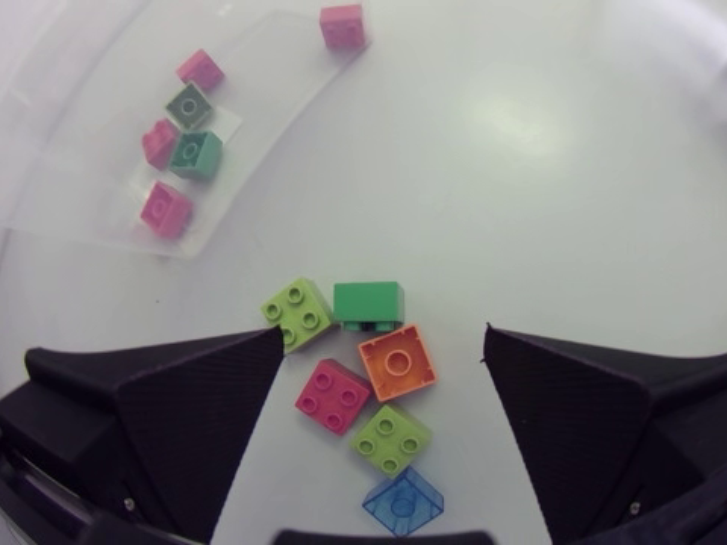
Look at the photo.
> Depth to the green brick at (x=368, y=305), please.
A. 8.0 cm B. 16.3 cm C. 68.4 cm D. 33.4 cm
B
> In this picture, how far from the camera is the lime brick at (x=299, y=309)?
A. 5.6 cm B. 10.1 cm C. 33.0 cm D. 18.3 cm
D
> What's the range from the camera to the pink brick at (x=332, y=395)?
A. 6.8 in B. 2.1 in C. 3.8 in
A
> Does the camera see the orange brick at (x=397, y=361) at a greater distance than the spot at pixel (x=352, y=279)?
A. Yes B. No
B
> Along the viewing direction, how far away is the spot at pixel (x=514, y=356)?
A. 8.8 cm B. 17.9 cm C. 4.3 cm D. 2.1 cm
A
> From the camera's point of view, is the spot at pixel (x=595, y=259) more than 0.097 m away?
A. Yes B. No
A
